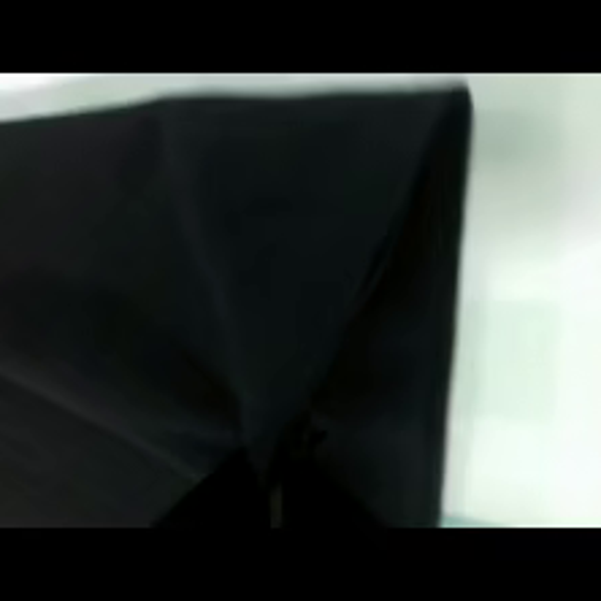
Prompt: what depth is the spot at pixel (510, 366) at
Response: Somewhere near 19.6 centimeters.

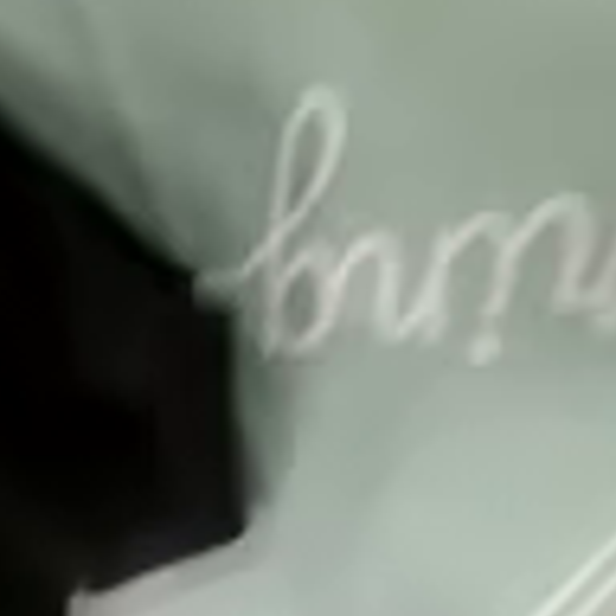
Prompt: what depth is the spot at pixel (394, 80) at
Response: Somewhere near 20.6 centimeters.

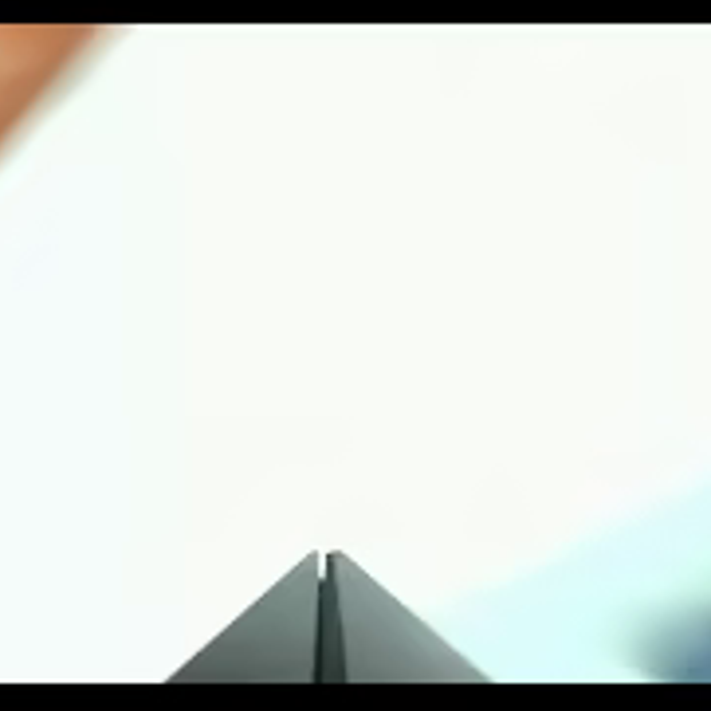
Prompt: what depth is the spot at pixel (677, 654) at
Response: Somewhere near 42.7 centimeters.

